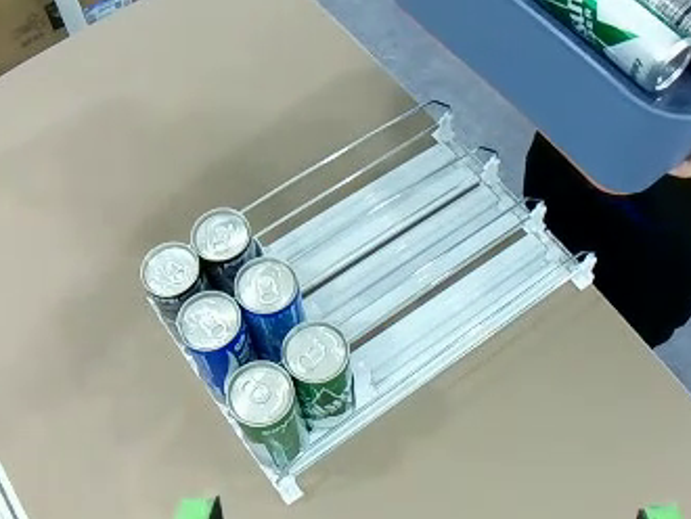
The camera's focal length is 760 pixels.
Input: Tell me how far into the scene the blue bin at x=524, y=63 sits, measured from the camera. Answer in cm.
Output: It's 49.3 cm away.
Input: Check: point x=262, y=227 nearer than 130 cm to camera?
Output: yes
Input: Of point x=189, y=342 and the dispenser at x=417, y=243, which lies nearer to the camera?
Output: That's point x=189, y=342.
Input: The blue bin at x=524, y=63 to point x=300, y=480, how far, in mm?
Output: My estimate is 407 mm.
